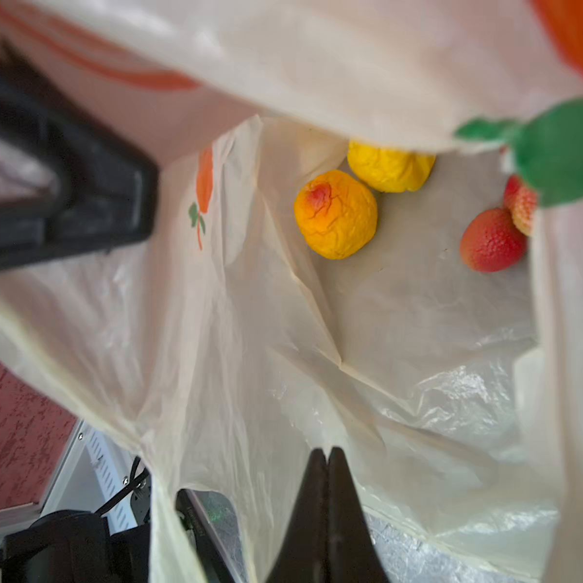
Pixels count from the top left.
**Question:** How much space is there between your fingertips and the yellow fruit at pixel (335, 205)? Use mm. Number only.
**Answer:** 165

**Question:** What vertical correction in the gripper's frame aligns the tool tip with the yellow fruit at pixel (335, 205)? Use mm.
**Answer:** up by 34

